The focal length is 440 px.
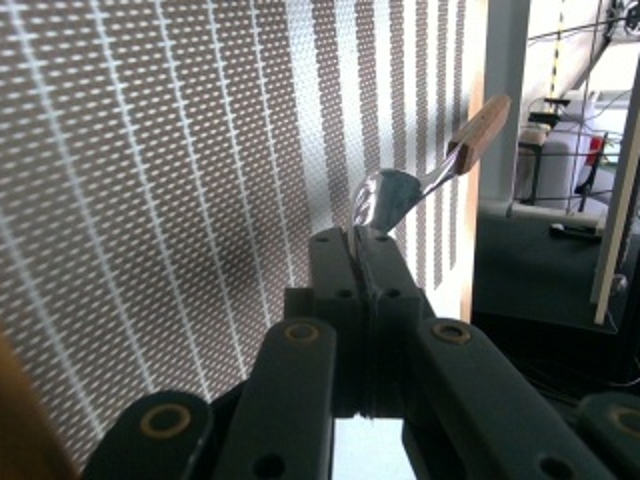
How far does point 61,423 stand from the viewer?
7.8cm

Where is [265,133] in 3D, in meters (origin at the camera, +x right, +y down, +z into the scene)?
(-0.013, -0.026, 0.104)

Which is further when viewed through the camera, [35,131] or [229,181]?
[229,181]

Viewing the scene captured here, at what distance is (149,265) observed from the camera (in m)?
0.09

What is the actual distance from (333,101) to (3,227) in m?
0.09

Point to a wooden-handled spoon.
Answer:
[407,189]

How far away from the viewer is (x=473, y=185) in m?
0.27

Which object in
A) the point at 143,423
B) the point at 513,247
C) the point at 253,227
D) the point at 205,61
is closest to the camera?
the point at 143,423

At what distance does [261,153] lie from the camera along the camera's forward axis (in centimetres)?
10.5

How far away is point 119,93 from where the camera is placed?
2.86 inches

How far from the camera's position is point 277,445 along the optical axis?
5.0 centimetres

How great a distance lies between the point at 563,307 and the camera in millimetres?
1362

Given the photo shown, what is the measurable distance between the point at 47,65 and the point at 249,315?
0.07m

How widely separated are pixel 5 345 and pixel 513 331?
1503mm

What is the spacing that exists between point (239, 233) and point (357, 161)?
49 millimetres

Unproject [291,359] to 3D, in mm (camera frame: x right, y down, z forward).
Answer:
(-4, 18, 66)

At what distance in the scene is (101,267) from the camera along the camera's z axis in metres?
0.08
